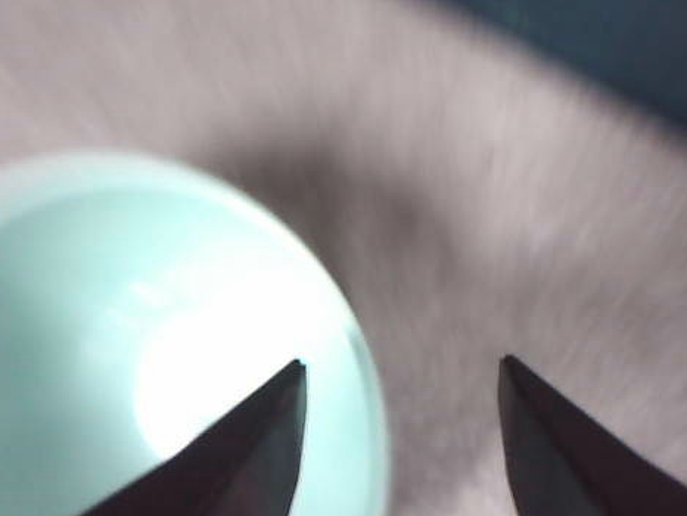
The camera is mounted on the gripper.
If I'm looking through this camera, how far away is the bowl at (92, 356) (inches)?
7.7
